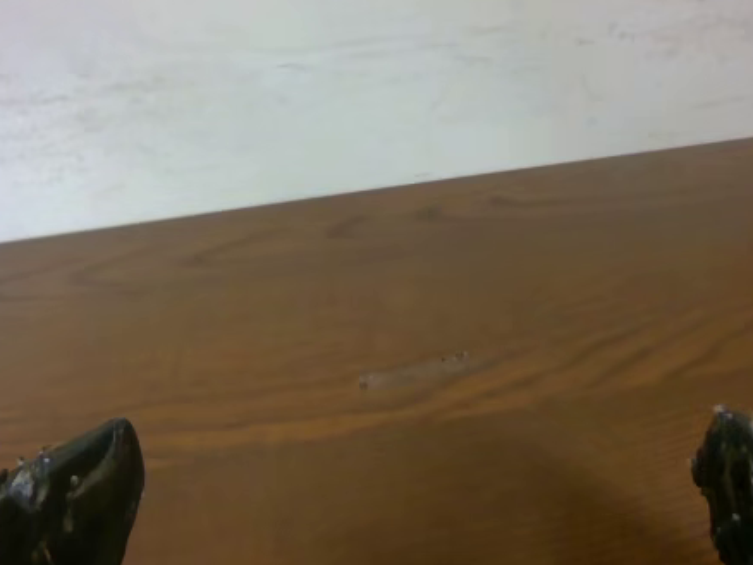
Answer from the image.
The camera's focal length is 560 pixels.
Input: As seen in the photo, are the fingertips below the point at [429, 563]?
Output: no
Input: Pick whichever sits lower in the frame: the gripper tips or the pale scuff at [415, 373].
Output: the gripper tips
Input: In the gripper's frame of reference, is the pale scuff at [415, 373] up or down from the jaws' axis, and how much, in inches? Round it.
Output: 5 down
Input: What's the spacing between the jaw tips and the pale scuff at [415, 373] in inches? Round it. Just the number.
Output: 10
